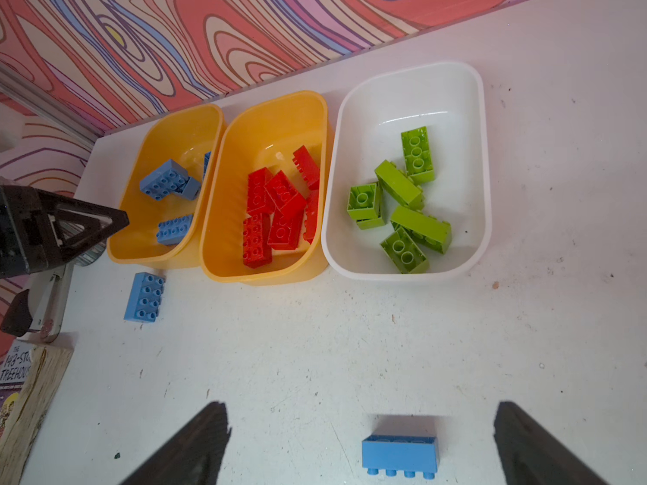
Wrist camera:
Which should a helper touch first if told to work through the objects from left to right in this photo, the red lego located at <257, 224> or the blue brick located at <395, 454>?
The red lego
If a pointer landed on the red lego located at <257, 224> when it was meant for the blue brick located at <395, 454>, which direction would correct it, left or right?
Right
Relative to the blue brick located at <395, 454>, does the red lego located at <257, 224> belong to the background or the foreground of the shot?
The background
Scanning this photo from bottom to top, which do you reach first, the red lego located at <257, 224> or the blue brick located at <395, 454>?
The blue brick
If a flash went off at the camera, which object would its light reach first, the red lego located at <257, 224> or the blue brick located at <395, 454>?
The blue brick
